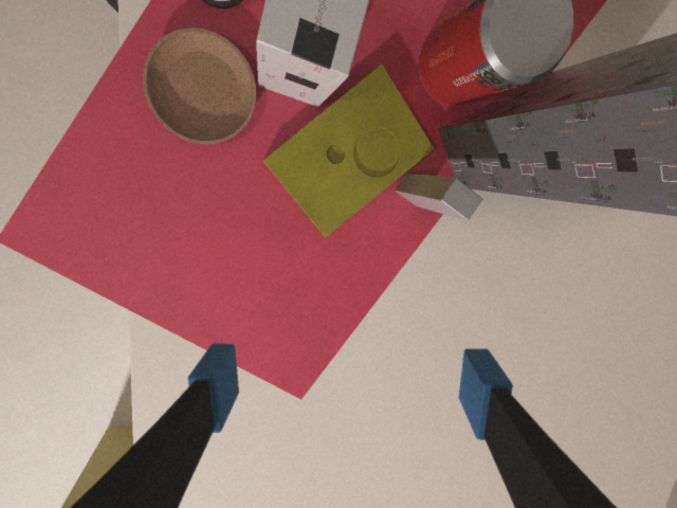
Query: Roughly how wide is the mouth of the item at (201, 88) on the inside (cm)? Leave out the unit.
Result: 8
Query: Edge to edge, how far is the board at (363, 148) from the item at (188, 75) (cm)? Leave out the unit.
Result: 3
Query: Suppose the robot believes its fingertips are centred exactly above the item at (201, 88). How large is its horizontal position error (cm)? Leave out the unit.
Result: 14
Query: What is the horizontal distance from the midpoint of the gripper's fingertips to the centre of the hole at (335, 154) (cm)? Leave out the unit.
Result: 8
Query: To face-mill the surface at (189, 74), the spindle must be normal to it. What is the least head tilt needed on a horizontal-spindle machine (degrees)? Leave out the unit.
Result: 90
